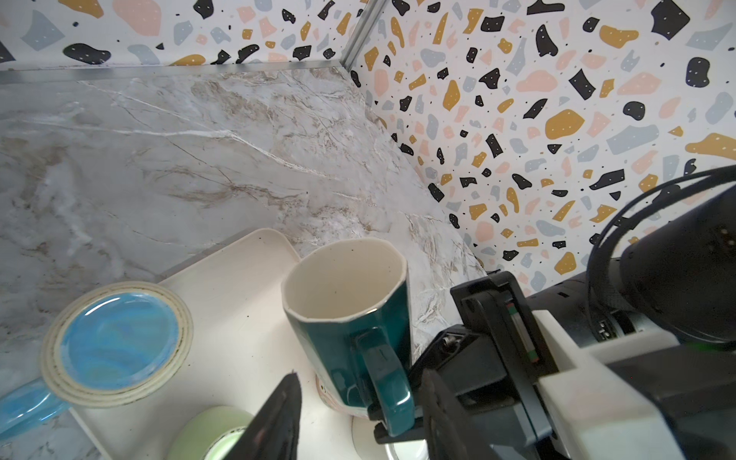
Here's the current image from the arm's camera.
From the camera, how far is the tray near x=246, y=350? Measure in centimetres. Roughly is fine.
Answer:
33 centimetres
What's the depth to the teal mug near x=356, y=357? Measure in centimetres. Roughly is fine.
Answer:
14 centimetres
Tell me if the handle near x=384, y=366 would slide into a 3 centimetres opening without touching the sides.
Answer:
Yes
